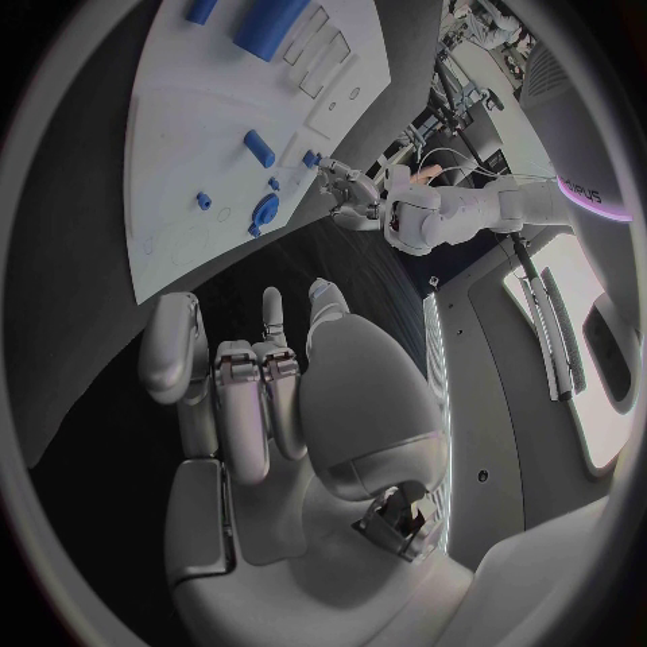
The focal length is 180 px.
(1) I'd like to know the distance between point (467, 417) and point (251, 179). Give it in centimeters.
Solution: 282.5 centimeters
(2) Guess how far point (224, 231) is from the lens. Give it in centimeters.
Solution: 25.6 centimeters
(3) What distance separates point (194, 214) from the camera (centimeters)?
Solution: 17.0 centimeters
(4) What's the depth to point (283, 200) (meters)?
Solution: 0.352 meters
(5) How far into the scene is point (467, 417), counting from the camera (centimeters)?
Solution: 179.4 centimeters
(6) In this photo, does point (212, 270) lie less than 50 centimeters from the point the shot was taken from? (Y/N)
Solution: Y
